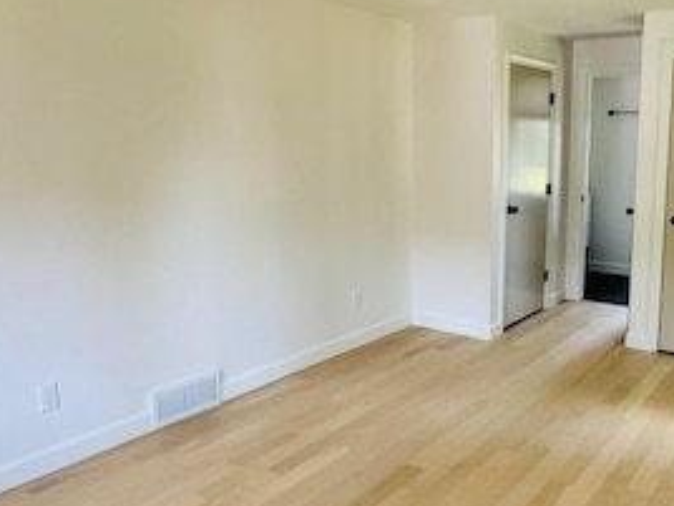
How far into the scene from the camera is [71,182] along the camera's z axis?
3.07m

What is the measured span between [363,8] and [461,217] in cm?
153

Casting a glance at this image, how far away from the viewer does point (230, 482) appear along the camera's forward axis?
9.61 feet

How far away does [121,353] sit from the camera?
3.35 meters

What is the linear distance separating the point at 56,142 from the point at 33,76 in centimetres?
26

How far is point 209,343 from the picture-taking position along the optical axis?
3.73 metres

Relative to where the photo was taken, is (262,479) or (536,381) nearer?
(262,479)

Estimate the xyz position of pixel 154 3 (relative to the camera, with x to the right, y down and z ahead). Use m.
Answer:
(-0.78, -1.14, 3.24)

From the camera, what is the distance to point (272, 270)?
401 centimetres

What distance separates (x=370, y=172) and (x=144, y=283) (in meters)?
1.74

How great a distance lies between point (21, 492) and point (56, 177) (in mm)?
1272

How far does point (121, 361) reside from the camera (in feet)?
11.0

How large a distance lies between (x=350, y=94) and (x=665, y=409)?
2657 mm

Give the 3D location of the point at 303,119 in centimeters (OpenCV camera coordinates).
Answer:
(-15, -79, 402)

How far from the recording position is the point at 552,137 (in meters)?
5.05

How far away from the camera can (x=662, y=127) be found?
3885 millimetres

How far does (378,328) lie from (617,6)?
8.65ft

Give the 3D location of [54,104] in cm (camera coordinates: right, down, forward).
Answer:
(-110, -61, 299)

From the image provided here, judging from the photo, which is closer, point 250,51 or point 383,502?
point 383,502

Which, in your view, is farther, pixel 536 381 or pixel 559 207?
pixel 559 207

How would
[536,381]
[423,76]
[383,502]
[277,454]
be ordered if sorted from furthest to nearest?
[423,76] > [536,381] > [277,454] > [383,502]

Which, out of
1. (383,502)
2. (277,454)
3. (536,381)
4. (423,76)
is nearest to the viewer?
(383,502)

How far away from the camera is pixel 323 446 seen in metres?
3.19
